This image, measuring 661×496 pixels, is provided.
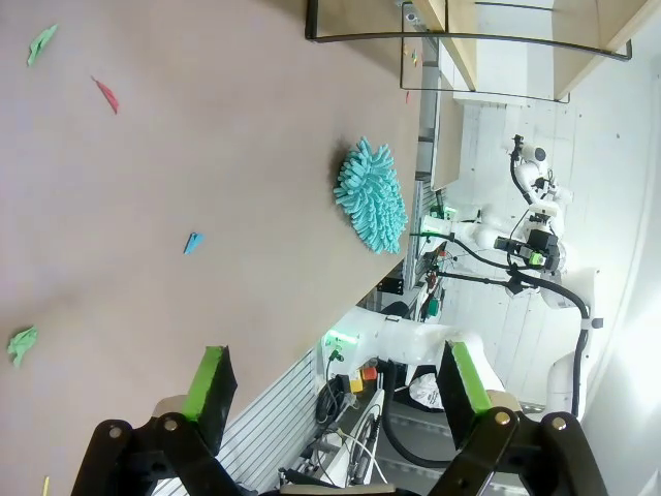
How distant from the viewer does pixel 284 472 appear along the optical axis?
808 millimetres

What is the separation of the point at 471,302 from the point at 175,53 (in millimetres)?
2848

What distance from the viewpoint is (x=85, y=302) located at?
20.5 cm

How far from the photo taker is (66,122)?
17.2 centimetres

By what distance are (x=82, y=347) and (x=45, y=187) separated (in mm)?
106

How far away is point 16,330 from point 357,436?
1.024 m

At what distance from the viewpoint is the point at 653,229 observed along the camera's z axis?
189.6cm

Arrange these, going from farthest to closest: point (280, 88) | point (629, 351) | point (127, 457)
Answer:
point (629, 351) → point (280, 88) → point (127, 457)

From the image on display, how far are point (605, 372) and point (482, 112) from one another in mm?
2295

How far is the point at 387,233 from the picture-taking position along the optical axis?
0.674 metres

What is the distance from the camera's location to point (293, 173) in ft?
1.368

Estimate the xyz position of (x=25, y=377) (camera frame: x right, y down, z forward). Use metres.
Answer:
(-0.184, 0.075, 0.163)

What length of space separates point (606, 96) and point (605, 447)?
2.704 m

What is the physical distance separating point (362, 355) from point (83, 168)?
0.812 m

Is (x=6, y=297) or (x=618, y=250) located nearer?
(x=6, y=297)

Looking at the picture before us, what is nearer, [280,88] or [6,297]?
[6,297]

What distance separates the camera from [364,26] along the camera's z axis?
52.3cm

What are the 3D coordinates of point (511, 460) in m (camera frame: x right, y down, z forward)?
(0.052, 0.060, 0.088)

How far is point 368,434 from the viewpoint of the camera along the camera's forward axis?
1103 millimetres

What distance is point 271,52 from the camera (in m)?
0.336

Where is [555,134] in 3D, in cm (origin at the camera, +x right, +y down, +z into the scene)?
(154.8, -81.7, 217.1)

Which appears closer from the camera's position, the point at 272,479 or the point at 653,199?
the point at 272,479

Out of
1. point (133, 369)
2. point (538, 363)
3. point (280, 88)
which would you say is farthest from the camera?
point (538, 363)
